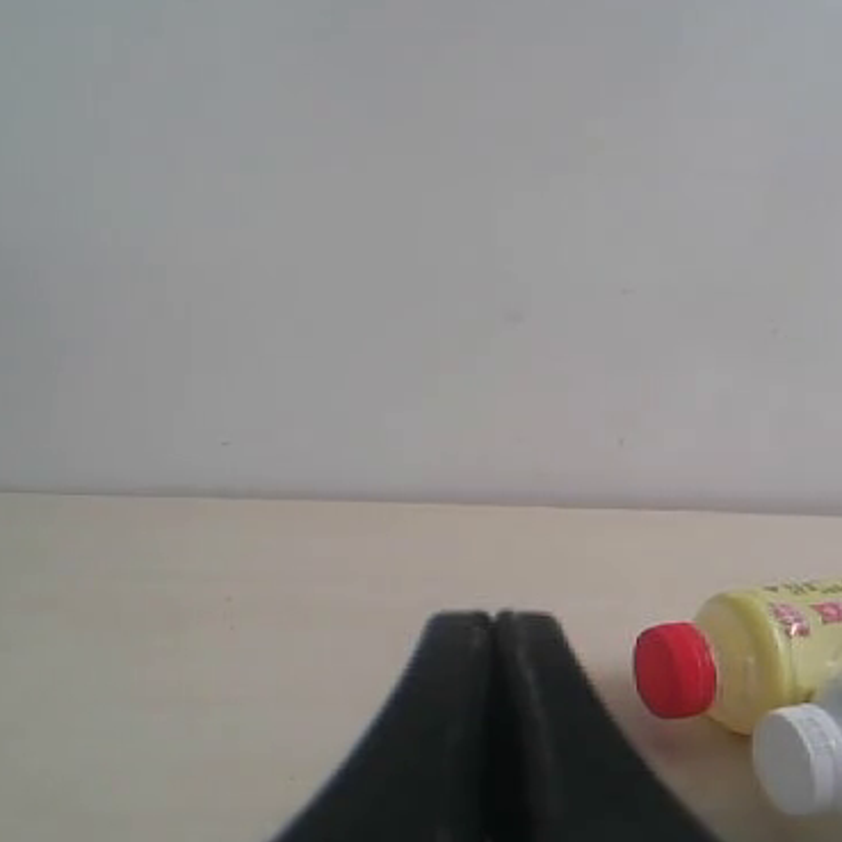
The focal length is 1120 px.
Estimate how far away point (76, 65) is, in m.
0.61
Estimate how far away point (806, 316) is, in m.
0.72
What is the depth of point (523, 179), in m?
0.67
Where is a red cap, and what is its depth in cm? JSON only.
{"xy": [674, 674], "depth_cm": 49.1}
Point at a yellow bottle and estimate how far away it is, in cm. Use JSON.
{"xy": [760, 646], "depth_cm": 48.9}
